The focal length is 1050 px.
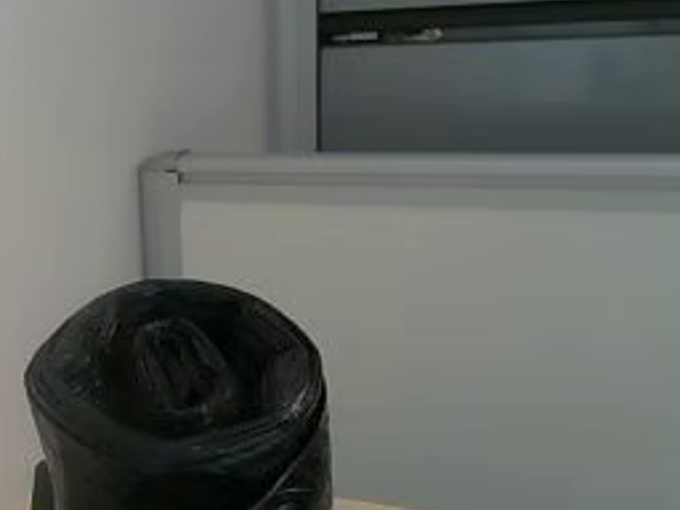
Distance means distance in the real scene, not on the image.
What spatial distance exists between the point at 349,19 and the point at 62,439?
978 mm

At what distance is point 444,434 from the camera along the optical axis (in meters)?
0.79

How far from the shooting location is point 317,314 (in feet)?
2.58

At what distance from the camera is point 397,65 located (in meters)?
1.09

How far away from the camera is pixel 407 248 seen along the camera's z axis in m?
0.76

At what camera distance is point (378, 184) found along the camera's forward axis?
2.474ft

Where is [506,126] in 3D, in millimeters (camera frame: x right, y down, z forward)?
(155, -121, 1078)

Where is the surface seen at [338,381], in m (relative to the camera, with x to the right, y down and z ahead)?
(-0.002, 0.095, 0.794)

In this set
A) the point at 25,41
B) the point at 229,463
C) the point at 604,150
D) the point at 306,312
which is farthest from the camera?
the point at 604,150

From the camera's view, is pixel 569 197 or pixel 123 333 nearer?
pixel 123 333

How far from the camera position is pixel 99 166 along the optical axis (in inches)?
28.36

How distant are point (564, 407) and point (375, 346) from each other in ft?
0.45

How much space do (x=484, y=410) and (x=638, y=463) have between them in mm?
109

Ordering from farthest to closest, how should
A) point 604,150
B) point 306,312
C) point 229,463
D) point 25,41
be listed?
point 604,150
point 306,312
point 25,41
point 229,463

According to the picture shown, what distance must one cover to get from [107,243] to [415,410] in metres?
0.26

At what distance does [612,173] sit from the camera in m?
0.72

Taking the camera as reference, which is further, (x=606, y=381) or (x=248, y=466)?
(x=606, y=381)

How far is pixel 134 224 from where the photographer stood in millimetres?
780

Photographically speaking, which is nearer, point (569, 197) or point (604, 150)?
point (569, 197)

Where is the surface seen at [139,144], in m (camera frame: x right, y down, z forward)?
(-0.149, -0.082, 0.780)

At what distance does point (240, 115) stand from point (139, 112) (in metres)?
0.22

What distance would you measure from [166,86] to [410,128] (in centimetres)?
34.4

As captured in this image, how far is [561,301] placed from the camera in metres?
0.75
